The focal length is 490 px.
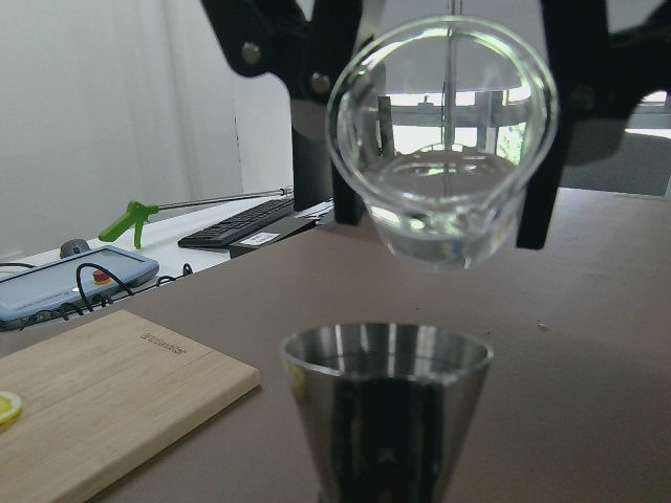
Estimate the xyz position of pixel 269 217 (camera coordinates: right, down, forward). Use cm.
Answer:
(-18.2, -10.2, 134.2)

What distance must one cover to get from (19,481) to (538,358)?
44.9 cm

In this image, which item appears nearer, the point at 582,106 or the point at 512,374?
the point at 582,106

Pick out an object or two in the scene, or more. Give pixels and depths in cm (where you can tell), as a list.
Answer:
- glass cup (446, 157)
- steel jigger (386, 409): 9.1 cm

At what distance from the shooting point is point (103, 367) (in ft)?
1.553

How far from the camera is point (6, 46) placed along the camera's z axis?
2129 millimetres

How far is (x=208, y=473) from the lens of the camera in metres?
0.359

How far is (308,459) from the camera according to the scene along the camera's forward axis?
0.369 metres

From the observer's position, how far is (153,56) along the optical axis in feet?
7.829

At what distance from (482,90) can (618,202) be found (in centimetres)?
102.5

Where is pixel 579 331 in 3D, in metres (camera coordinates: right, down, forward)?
(0.265, 0.085, 0.532)

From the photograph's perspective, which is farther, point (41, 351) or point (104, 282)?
point (104, 282)

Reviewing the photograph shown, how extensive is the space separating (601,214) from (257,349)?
77.6cm

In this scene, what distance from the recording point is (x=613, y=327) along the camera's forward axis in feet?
1.757

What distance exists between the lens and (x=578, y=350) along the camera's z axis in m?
0.495

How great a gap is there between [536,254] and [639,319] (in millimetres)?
231

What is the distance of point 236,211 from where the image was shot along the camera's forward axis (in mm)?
1521

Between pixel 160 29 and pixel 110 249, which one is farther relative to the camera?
pixel 160 29
